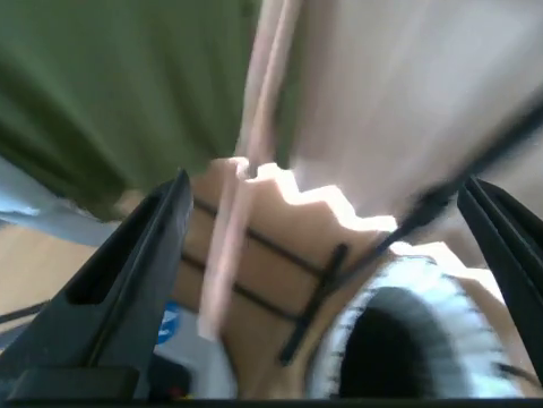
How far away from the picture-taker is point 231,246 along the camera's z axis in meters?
1.073

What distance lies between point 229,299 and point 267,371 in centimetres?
21.8

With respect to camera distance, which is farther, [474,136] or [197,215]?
[197,215]

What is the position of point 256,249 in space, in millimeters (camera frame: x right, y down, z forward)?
(-42, 132, 1073)

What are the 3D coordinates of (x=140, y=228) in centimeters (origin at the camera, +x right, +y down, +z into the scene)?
(-3.8, 0.7, 11.2)

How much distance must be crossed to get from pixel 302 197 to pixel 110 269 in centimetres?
101.5

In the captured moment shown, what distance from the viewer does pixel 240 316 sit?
1.028 meters

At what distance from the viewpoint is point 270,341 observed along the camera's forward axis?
3.329 ft

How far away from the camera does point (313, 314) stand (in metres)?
1.035

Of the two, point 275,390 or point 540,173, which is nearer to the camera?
point 540,173

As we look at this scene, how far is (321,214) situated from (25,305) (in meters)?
0.861

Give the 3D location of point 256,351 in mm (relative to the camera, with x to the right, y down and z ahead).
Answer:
(-40, 402, 1008)

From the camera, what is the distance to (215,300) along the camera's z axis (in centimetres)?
103.6

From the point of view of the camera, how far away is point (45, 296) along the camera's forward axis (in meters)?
1.068

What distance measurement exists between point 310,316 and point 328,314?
52mm

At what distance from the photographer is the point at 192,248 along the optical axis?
3.523 feet

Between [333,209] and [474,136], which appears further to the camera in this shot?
[333,209]

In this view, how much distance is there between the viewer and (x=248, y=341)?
3.324 feet

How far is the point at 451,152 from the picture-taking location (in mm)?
684

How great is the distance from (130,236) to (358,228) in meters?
1.041

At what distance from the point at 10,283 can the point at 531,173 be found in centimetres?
130.4
